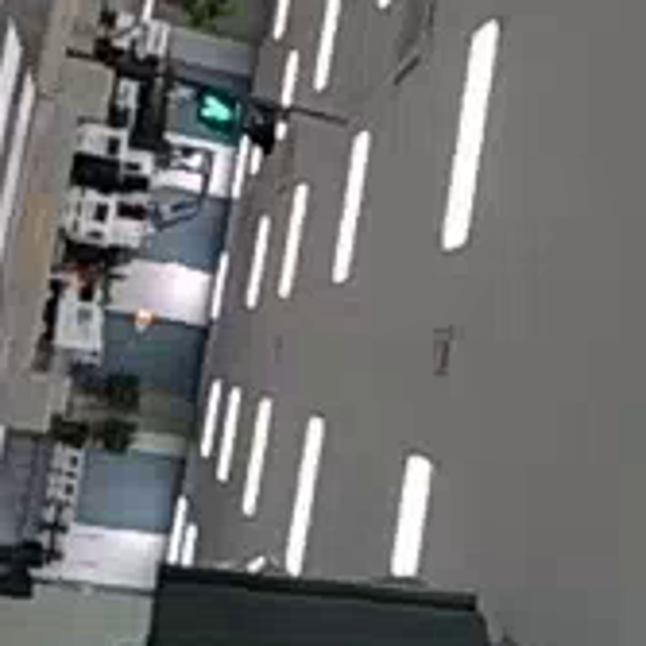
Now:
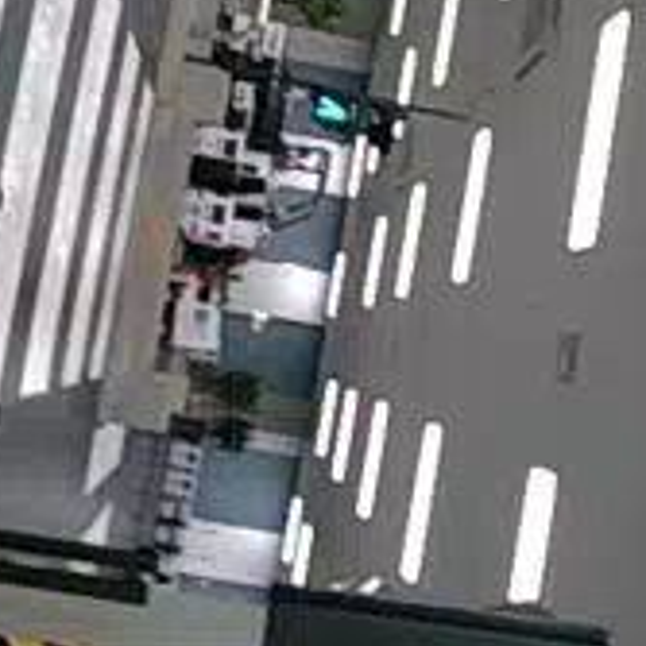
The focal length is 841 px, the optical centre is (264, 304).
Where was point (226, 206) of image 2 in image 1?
[109, 205]
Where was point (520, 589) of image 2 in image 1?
[398, 574]
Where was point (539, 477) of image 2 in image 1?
[417, 467]
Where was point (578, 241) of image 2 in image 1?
[451, 240]
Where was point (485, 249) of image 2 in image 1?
[364, 248]
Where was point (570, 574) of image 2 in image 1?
[444, 555]
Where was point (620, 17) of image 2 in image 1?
[489, 28]
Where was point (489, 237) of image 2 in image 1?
[368, 237]
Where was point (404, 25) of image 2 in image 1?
[286, 29]
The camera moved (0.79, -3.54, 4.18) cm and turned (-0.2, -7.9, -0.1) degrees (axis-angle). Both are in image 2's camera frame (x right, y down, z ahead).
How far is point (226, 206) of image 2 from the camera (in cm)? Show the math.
Match in image 1: (109, 205)
Lens distortion: small
Corrected for the turn = (109, 205) rotated by (0.2, 7.9, 0.1) degrees = (227, 203)
Disparity in y = 203 - 206 = -3 px, too small to triangulate
Estimated depth ≈ 852.4 cm
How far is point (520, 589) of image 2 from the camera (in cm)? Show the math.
Match in image 1: (398, 574)
Lens distortion: small
Corrected for the turn = (398, 574) rotated by (0.2, 7.9, 0.1) degrees = (520, 580)
Disparity in y = 580 - 589 = -9 px, too small to triangulate
Estimated depth ≈ 431.1 cm
